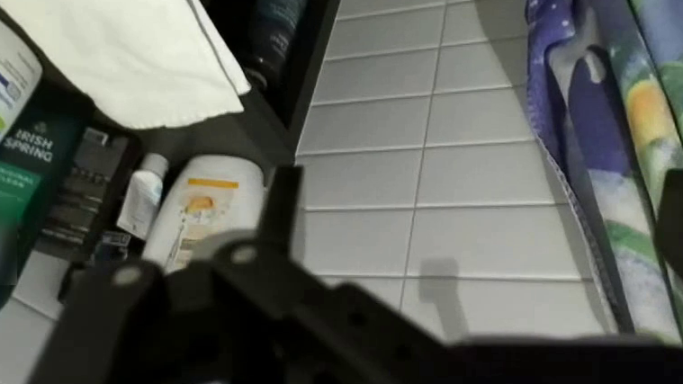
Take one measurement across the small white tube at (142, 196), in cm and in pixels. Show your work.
Physical size ~ 8.8 cm
Endpoints: (131, 234), (156, 155)
Size in the image = sqrt((156 - 131)**2 + (234 - 155)**2) = 83 px
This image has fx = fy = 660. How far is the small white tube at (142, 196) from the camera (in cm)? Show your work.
Depth = focal length * physical size / size in the image = 660 * 8.8 / 83 = 70.0 cm
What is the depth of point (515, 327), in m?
0.556
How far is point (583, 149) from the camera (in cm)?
52.1
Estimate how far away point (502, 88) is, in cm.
72.4
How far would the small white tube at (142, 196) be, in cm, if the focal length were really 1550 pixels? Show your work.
Depth = focal length * physical size / size in the image = 1550 * 8.8 / 83 = 164.3 cm
